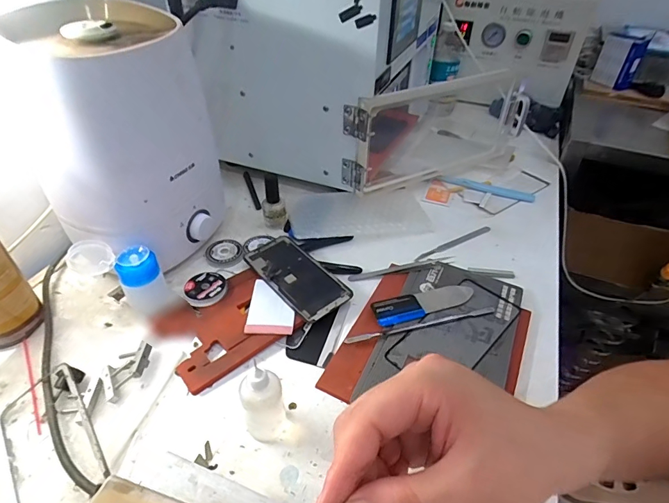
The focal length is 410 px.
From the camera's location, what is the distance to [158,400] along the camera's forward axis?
1.259 feet

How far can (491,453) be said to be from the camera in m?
0.18

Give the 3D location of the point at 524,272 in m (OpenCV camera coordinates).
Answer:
(0.239, 0.026, 0.516)

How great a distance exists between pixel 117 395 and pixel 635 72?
3.127 ft

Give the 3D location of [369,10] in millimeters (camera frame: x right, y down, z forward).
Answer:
(39, -267, 455)

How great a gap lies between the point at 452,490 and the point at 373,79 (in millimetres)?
448

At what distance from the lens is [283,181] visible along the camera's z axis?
648mm

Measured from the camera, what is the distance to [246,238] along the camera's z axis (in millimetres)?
565

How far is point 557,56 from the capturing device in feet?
2.52

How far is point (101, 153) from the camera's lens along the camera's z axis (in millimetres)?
382

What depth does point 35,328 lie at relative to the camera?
1.412ft

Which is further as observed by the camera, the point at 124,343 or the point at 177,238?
the point at 177,238

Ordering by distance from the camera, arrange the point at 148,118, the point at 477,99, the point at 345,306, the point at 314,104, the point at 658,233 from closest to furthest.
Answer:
the point at 148,118
the point at 345,306
the point at 314,104
the point at 658,233
the point at 477,99

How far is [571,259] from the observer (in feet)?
2.58

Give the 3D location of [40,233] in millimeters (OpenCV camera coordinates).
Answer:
(-366, -23, 512)

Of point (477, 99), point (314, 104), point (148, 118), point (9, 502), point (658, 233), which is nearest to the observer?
point (9, 502)

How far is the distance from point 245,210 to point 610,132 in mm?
636

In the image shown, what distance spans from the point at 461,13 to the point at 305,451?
0.83 meters

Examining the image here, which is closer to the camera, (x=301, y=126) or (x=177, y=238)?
(x=177, y=238)

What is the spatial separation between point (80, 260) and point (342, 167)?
1.172 feet

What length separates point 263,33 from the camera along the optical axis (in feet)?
1.71

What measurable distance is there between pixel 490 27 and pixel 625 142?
32.8 centimetres

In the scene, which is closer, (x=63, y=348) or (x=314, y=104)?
(x=63, y=348)
